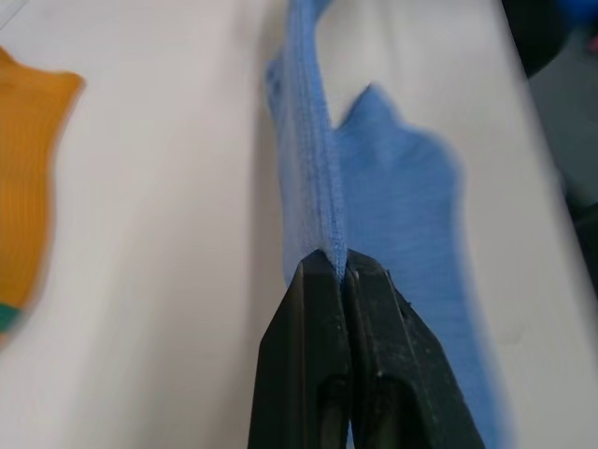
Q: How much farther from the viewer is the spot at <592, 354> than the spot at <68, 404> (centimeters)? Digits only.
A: 2.4
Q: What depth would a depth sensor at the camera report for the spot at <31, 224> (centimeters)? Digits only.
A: 18.7
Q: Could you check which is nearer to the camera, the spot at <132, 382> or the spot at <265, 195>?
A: spot at <132, 382>
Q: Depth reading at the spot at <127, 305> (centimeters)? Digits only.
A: 17.1
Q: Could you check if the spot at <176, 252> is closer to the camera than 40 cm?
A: yes
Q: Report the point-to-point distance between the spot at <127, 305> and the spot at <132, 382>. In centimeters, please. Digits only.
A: 3.5
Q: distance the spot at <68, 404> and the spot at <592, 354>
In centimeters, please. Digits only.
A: 23.4
